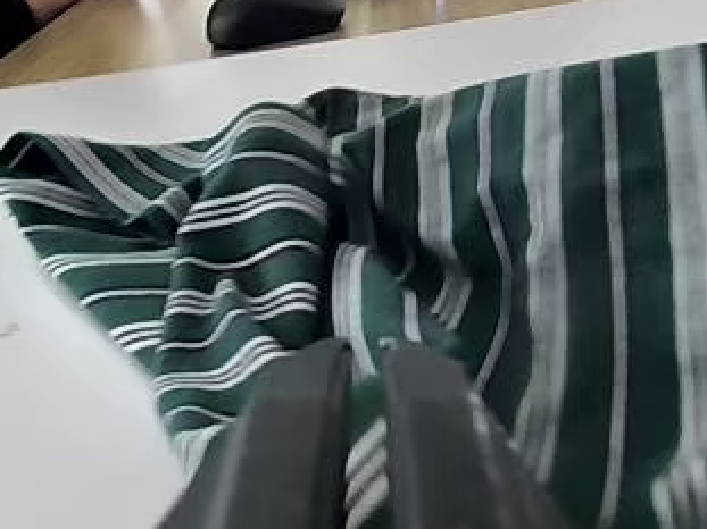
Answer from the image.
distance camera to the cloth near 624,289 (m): 0.169
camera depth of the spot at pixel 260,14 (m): 0.507
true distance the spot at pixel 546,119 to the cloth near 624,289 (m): 0.068
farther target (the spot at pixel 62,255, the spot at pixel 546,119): spot at pixel 62,255
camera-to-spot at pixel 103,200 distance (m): 0.282
